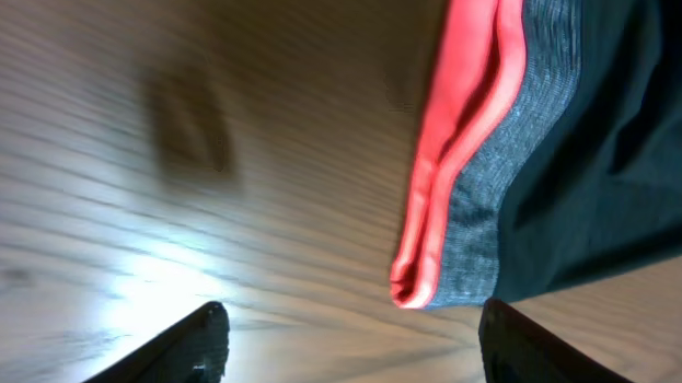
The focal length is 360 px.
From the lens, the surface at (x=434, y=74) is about fifteen centimetres away.
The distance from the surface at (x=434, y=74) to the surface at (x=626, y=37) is twelve centimetres.
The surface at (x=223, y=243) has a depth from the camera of fourteen centimetres.
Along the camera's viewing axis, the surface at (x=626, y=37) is eighteen centimetres out.
